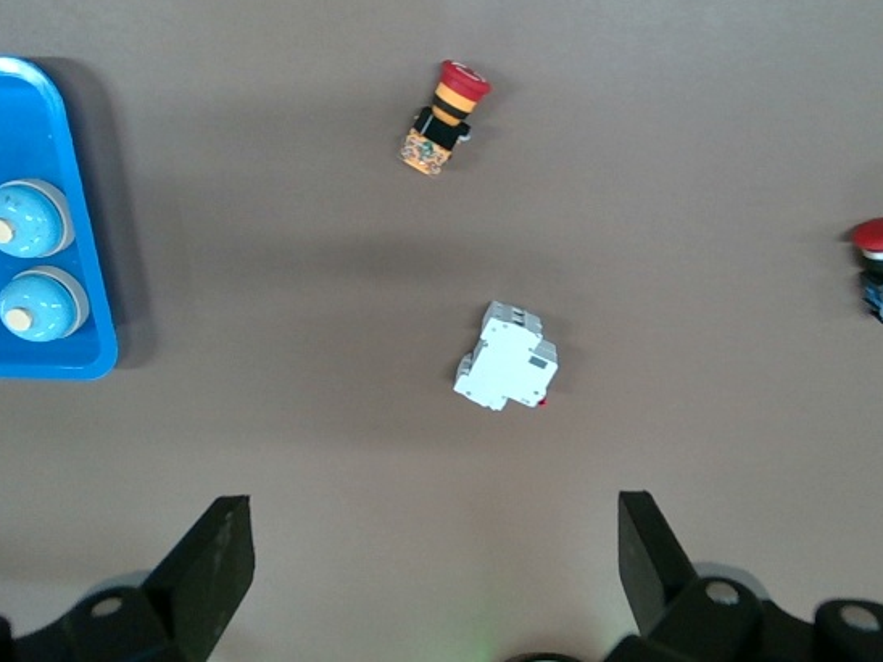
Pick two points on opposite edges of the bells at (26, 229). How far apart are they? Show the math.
Actual size ≈ 6.2 cm
Endpoints: (15, 180), (34, 258)
Size in pixels = √((34 - 15)² + (258 - 180)²) = 80 px
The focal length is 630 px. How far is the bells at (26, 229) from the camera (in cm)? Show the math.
Depth = focal length × actual size / size in pixels = 630 × 6.2 / 80 = 48.8 cm
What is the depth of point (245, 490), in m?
0.604
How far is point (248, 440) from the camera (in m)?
0.581
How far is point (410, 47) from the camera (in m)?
0.448
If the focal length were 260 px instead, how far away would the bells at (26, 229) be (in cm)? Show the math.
Depth = focal length × actual size / size in pixels = 260 × 6.2 / 80 = 20.1 cm
